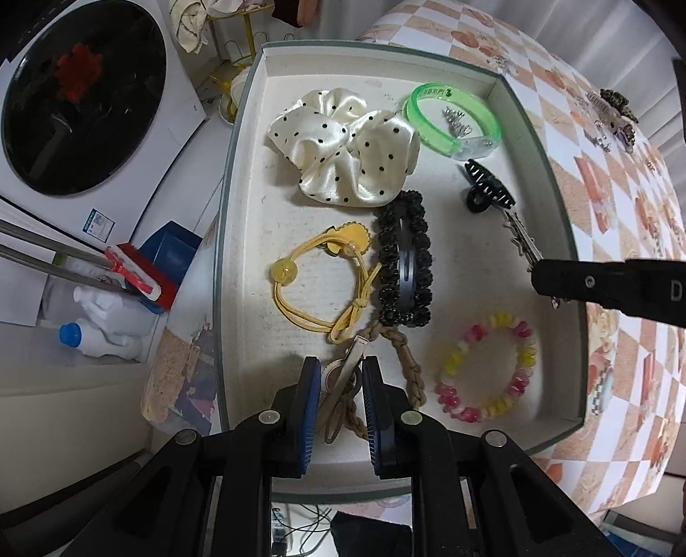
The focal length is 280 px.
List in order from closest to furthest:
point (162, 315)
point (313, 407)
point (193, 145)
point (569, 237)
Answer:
point (313, 407) < point (569, 237) < point (162, 315) < point (193, 145)

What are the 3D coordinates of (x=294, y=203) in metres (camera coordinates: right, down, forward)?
(-0.028, -0.044, 0.156)

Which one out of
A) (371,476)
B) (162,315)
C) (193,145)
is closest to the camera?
(371,476)

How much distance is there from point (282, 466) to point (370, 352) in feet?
0.281

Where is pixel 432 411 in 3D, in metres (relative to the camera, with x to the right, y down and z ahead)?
(0.050, 0.073, 0.135)

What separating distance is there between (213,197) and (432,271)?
2.658ft

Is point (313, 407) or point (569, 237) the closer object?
point (313, 407)

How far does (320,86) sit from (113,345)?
76.1 cm

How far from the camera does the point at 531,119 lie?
0.209 m

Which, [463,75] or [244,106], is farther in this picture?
[463,75]

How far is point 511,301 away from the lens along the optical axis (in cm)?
15.4

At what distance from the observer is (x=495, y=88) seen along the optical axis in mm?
182

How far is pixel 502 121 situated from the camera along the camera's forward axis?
0.606ft

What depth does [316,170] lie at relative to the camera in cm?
13.3

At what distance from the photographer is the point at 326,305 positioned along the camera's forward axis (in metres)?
0.144

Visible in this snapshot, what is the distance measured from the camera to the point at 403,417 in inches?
2.95

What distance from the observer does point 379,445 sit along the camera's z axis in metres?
0.067

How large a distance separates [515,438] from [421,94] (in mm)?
258

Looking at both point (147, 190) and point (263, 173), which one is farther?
point (147, 190)

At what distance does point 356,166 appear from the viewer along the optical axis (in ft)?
0.425

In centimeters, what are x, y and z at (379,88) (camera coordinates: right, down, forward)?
(3.0, -15.5, 18.5)

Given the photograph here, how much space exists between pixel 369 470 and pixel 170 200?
936 mm

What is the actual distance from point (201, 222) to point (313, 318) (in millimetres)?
762
